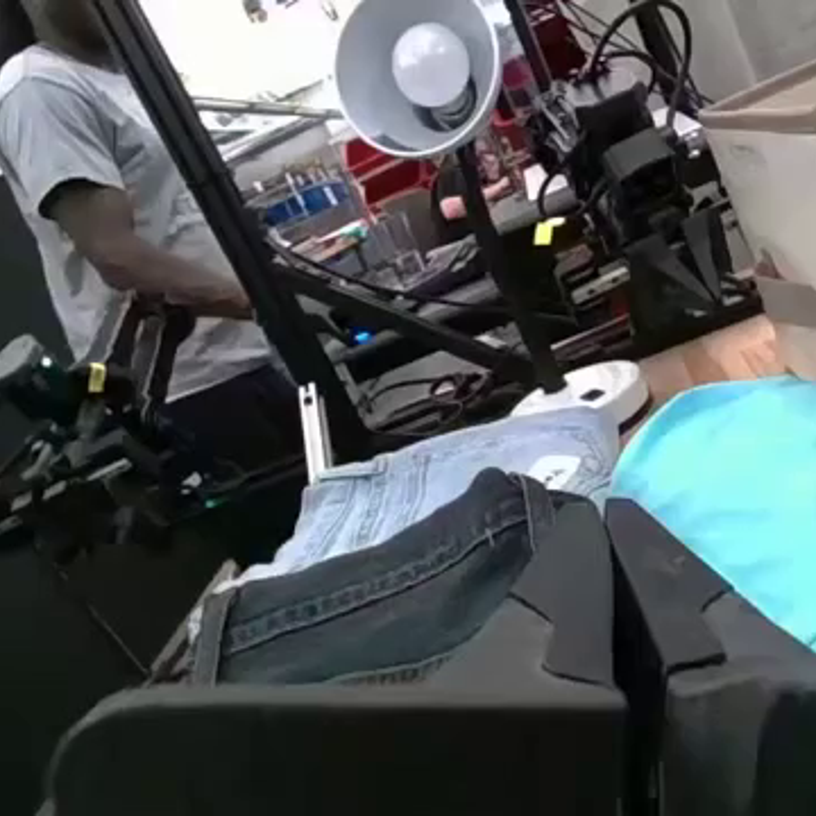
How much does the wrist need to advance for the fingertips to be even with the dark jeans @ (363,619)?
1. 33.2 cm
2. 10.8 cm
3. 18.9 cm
3. 18.9 cm

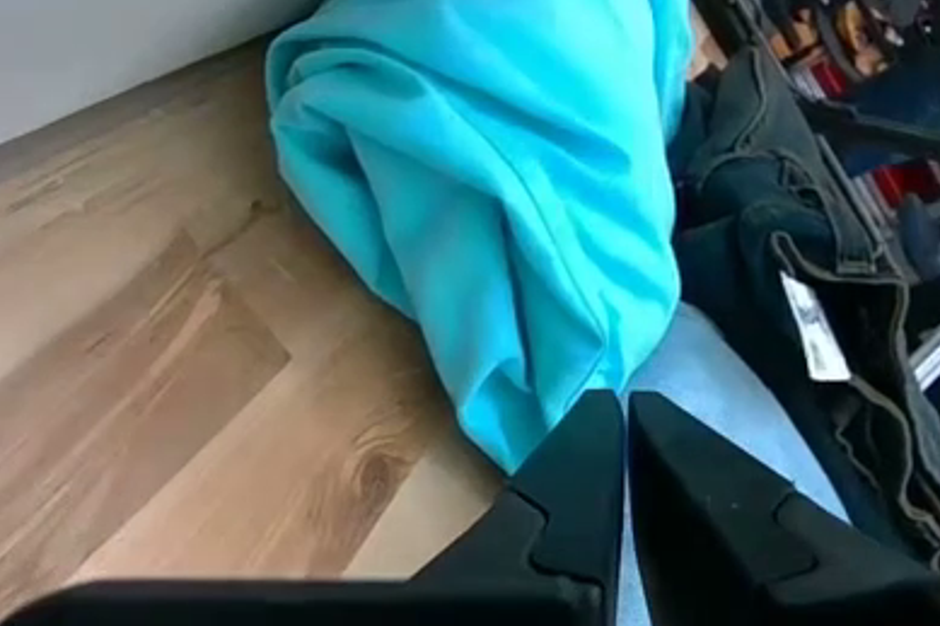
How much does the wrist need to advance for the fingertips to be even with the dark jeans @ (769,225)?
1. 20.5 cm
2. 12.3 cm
2. 12.3 cm

